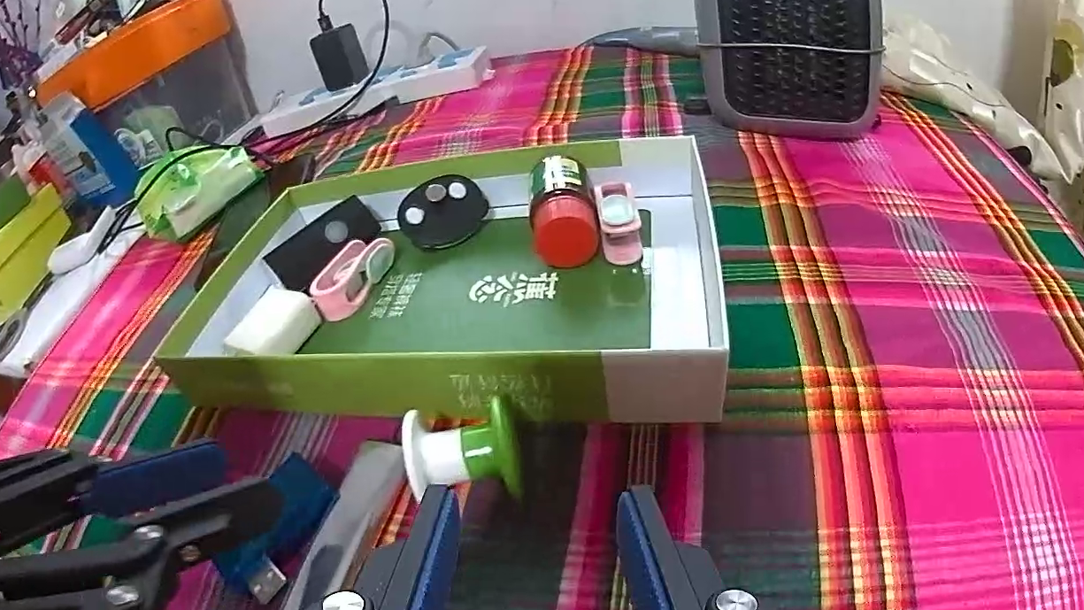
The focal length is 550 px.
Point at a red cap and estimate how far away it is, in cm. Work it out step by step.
Location: (564, 223)
Edges: (562, 195), (568, 267)
Apparent span = √((568 - 562)² + (267 - 195)²) = 72 px
Real span ≈ 3.1 cm
Distance = focal length × real span / apparent span = 550 × 3.1 / 72 = 23.7 cm
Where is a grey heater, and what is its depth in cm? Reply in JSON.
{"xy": [785, 7], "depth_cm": 23.5}
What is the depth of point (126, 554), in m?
0.099
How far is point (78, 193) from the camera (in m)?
0.526
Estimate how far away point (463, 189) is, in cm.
27.2
